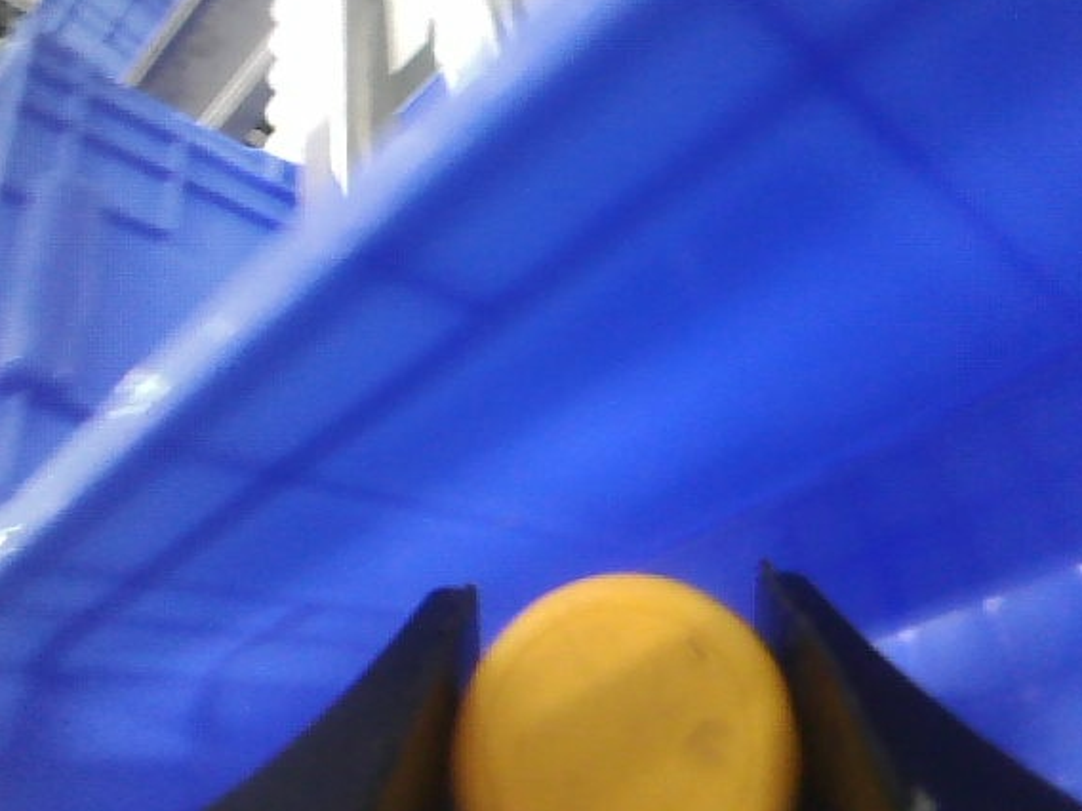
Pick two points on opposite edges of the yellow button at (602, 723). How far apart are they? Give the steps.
Actual size ≈ 3.3 cm
Edge pixels: (458, 723), (793, 723)
Size in the image = 793 - 458 = 335 px
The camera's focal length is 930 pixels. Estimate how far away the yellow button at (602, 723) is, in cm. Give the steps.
Distance = focal length × actual size / size in the image = 930 × 3.3 / 335 = 9.2 cm
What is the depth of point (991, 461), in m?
0.23
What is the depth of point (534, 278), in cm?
16.2
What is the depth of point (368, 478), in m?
0.21
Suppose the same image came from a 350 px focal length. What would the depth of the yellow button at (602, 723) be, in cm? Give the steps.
Distance = focal length × actual size / size in the image = 350 × 3.3 / 335 = 3.4 cm
